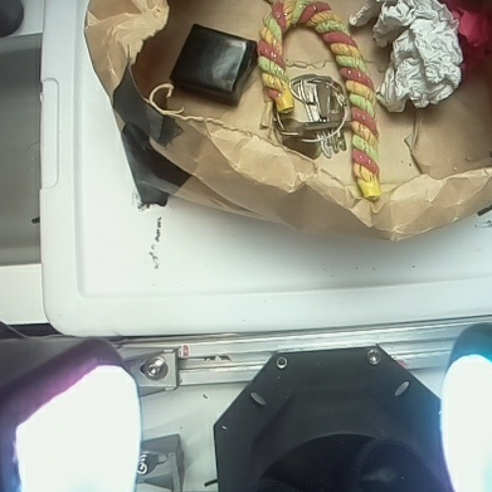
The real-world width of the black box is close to 4.9 centimetres.
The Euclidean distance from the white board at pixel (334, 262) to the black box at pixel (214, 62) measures 15.8 centimetres.
